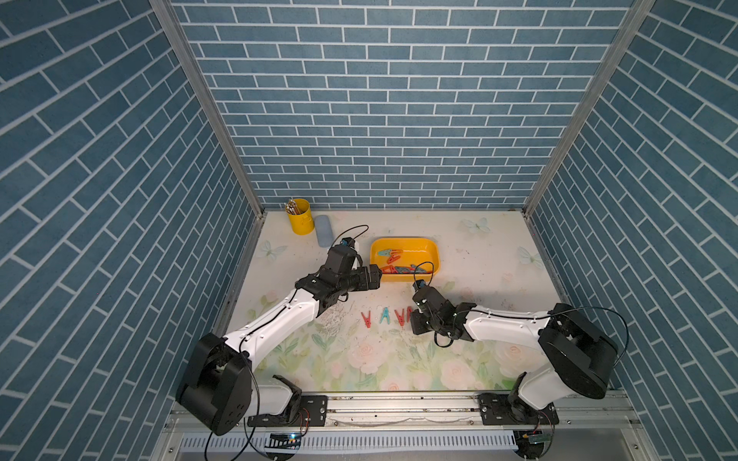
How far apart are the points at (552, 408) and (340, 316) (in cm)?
64.5
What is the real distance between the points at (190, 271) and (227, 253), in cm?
20.1
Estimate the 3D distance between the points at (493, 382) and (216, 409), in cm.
70.0
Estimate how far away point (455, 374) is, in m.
0.819
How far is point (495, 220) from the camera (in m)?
1.213
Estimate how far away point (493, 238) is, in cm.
114.4
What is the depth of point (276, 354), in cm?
85.3
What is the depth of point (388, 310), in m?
0.938
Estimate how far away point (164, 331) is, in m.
0.725
